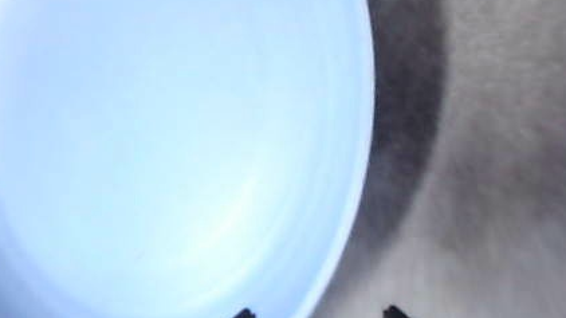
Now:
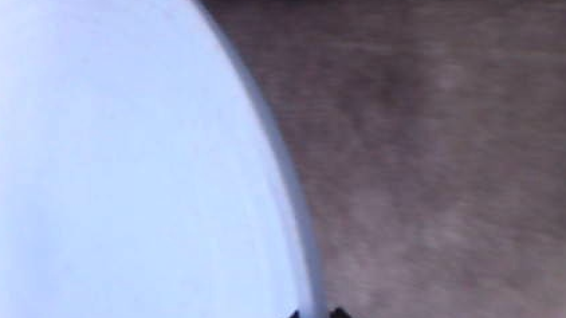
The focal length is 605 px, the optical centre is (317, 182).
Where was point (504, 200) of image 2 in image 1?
[448, 144]
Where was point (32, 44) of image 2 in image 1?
out of view
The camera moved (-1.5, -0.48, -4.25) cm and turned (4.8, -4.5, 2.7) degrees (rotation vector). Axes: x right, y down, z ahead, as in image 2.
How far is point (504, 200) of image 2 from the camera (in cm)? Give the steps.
Same point in image 1: (448, 144)
Lens distortion: small
Without the rotation = (448, 144) rotated by (-4.8, 4.5, -2.7) degrees = (498, 187)
Disparity in y = 187 − 200 = -13 px
Pixels from centre = 187 − 182 = 5 px
Depth = (focal length × move down − pixels from centre × move ahead) / disparity = (605 × (-0.48) − 5 × (-4.25)) / (-13) = (-290.4 − (-21.25)) / (-13) = -269.15 / (-13) = 20.7 cm
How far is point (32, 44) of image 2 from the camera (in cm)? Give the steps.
Same point in image 1: out of view, so can't triangulate
Estimated depth ≈ 16.8 cm
